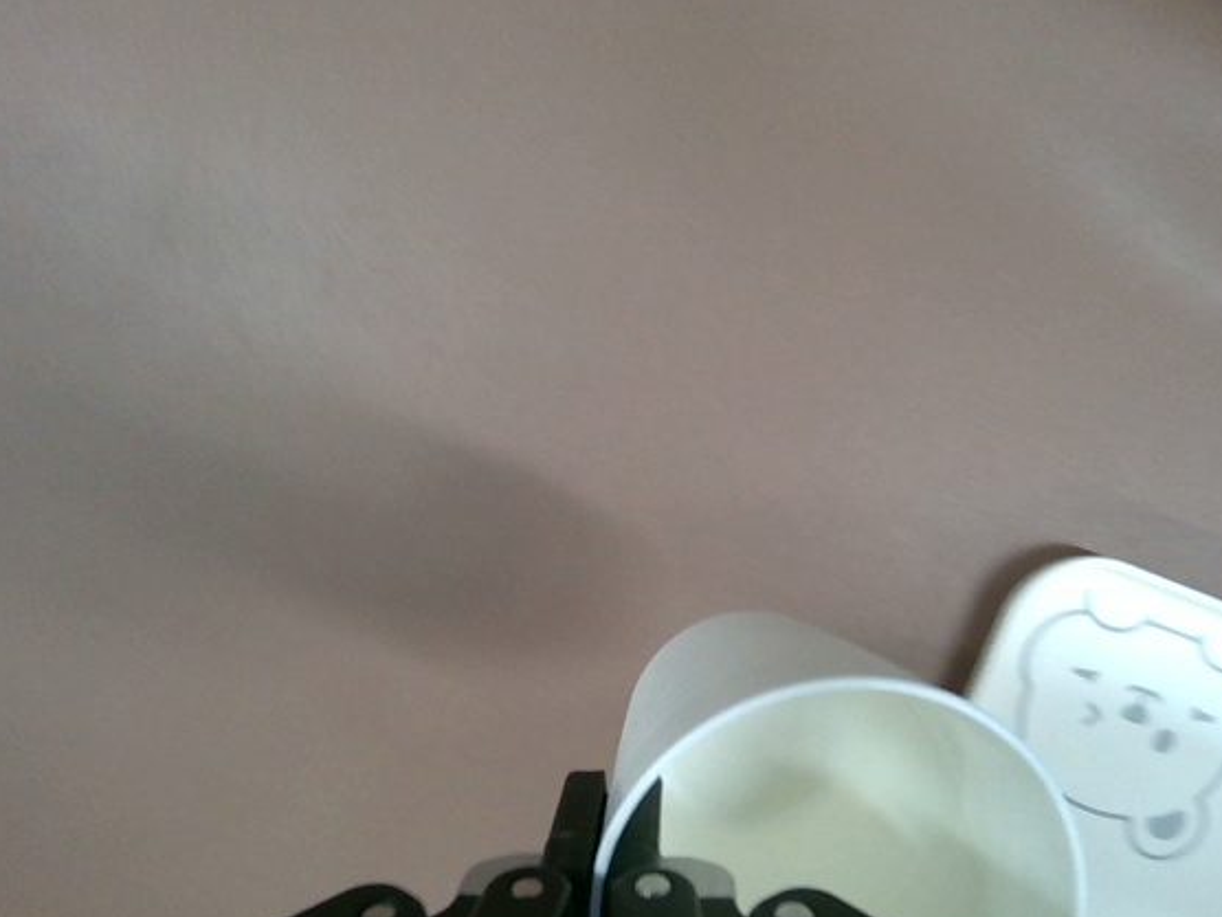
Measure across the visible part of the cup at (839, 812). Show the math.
Actual size ≈ 7.4 cm
Edge pixels: (607, 812), (1067, 812)
Size in pixels = 1067 − 607 = 460 px
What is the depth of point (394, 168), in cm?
28.9
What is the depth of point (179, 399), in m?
0.29
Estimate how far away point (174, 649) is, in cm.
30.6
